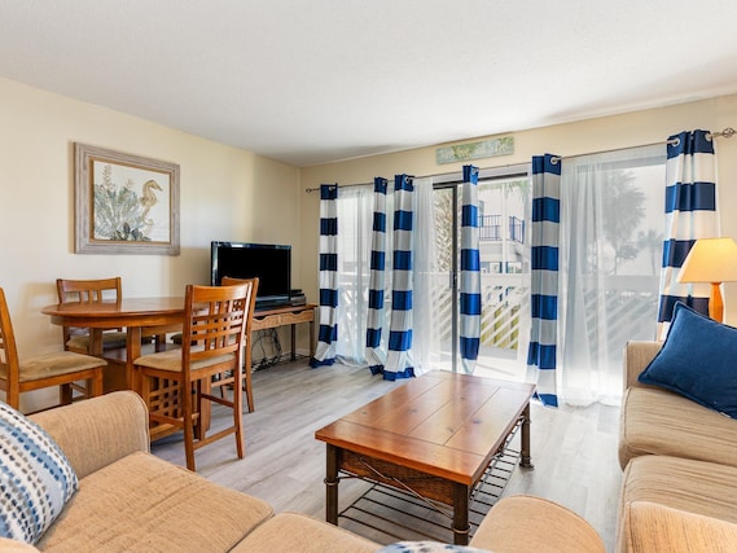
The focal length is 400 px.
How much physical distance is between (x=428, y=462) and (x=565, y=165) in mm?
2783

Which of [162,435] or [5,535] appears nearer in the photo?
[5,535]

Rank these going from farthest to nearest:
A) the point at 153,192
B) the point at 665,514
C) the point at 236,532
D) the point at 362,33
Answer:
the point at 153,192 → the point at 362,33 → the point at 236,532 → the point at 665,514

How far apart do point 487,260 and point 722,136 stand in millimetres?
1845

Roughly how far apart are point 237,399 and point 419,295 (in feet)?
6.91

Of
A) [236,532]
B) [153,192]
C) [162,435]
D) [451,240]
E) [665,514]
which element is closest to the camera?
[665,514]

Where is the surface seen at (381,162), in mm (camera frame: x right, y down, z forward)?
(138, -1201, 4184)

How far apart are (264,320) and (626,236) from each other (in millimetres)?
3023

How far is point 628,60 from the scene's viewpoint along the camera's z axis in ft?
7.47

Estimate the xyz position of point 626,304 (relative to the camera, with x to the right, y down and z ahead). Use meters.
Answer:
(1.94, 0.21, 3.00)

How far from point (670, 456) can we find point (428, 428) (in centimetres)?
86

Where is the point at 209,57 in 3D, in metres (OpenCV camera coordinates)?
(-0.91, -1.25, 2.26)

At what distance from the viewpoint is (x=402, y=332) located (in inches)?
152

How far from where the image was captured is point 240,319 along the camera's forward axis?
7.70ft

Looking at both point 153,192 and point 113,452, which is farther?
point 153,192

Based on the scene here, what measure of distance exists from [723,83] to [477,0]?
6.47 feet

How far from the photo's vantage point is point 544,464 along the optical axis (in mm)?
2196

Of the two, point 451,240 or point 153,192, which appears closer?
point 153,192

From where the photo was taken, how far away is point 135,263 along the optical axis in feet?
10.6

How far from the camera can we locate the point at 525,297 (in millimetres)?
3377

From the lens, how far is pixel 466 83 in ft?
8.44

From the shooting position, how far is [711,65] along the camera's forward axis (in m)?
2.35

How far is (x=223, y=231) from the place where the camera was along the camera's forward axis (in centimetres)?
392
